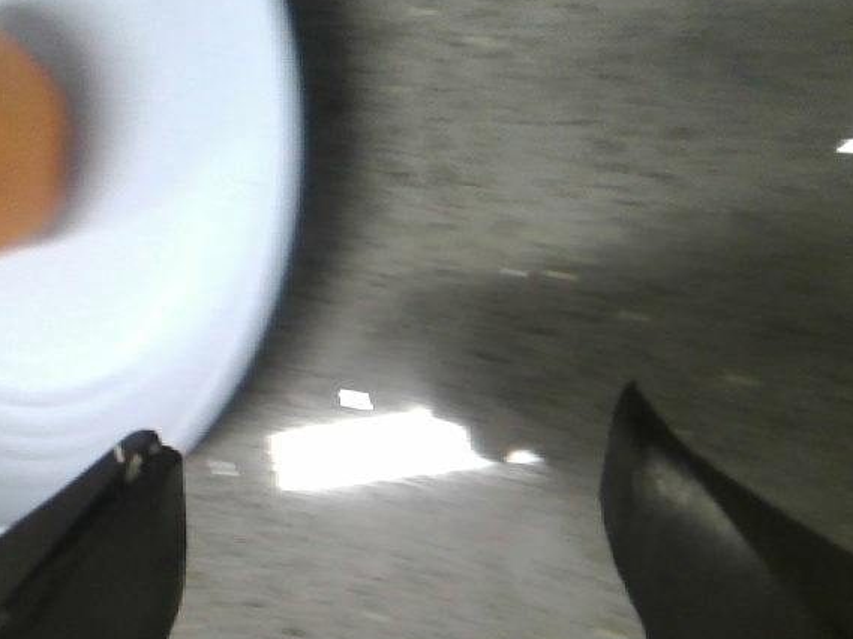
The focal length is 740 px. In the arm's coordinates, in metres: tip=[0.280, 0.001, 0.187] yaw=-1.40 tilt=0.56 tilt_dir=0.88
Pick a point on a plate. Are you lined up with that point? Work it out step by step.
Plate: at (113, 327)
Going straight down, the gripper lands at: (505, 416)
Gap right in the picture ≈ -0.123 m
Gap up in the picture ≈ 0.025 m
Picture right, in the arm's axes = (cos(yaw), sin(yaw)) = (cos(-1.40), sin(-1.40)) = (0.170, -0.985)
Picture up, in the arm's axes = (-sin(yaw), cos(yaw)) = (0.985, 0.170)
Move = gap right · picture right + gap up · picture up = -0.123 · (0.170, -0.985) + 0.025 · (0.985, 0.170) = (0.004, 0.125) m
Target = tip + move = (0.280, 0.001) + (0.004, 0.125) = (0.284, 0.126) m
Length of the move = √(0.004² + 0.125²) = 0.125 m
Lined up (within 0.02 m)? 0.125 ≥ 0.02, so no
